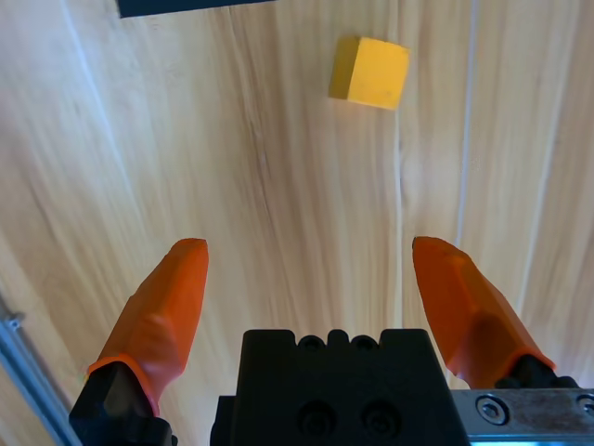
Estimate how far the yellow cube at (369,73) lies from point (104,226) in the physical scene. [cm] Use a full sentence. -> The distance of point (104,226) from the yellow cube at (369,73) is about 21.9 cm.
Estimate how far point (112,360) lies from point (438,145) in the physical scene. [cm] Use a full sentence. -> The distance of point (438,145) from point (112,360) is about 30.9 cm.
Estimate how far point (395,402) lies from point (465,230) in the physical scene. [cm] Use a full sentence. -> The distance of point (465,230) from point (395,402) is about 34.0 cm.
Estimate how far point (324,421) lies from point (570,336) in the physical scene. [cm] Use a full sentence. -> The distance of point (570,336) from point (324,421) is about 57.9 cm.
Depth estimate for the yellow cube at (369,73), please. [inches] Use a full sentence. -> From where the picture was taken, the yellow cube at (369,73) is about 9.4 in away.
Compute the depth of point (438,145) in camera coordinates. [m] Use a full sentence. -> In this image, the depth of point (438,145) is roughly 0.321 m.
